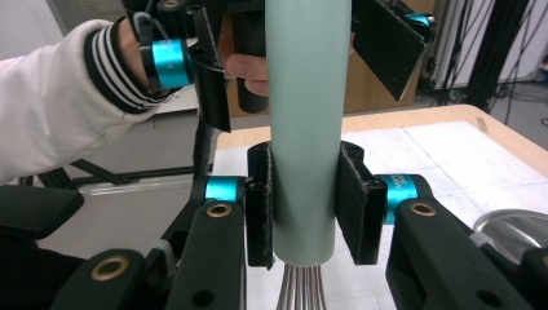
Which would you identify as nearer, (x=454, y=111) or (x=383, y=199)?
(x=383, y=199)

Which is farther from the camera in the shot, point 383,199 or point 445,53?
point 445,53

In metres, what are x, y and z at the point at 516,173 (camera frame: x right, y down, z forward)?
(0.372, 0.029, 0.427)

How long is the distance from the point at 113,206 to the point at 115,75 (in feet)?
4.74

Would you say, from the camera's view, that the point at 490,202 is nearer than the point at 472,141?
Yes

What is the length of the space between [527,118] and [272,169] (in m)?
2.51

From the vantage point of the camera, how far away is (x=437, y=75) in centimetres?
204.5

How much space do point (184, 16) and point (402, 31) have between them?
0.309 feet

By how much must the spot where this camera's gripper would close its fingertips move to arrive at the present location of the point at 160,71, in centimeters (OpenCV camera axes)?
(-5.5, -4.0, 0.2)

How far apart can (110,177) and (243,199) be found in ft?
5.67

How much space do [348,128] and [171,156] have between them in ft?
4.70

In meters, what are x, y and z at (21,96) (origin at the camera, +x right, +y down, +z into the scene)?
(-0.218, -0.050, 0.241)

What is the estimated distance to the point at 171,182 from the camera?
1542mm

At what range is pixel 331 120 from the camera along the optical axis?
84mm

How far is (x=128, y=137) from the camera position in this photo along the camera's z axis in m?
2.04

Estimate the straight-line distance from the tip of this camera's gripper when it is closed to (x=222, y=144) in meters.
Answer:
0.48

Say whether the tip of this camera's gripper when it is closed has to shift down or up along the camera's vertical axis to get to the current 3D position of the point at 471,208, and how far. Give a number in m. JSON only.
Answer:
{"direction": "down", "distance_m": 0.067}

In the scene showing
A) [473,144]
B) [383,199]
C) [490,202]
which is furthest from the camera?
[473,144]

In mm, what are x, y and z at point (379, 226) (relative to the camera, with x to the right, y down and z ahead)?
(29, 20, 77)

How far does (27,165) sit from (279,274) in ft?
0.92

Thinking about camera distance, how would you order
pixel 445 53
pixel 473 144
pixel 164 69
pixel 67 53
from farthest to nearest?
pixel 445 53
pixel 473 144
pixel 67 53
pixel 164 69

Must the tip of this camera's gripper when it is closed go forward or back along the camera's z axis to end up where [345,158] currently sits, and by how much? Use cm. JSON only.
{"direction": "back", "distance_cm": 2.4}

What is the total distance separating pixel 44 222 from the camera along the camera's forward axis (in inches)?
16.05

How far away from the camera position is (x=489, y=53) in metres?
1.23

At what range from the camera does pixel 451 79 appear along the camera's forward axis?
3.859ft

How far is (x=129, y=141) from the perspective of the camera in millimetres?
1992

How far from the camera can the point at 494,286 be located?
46 millimetres
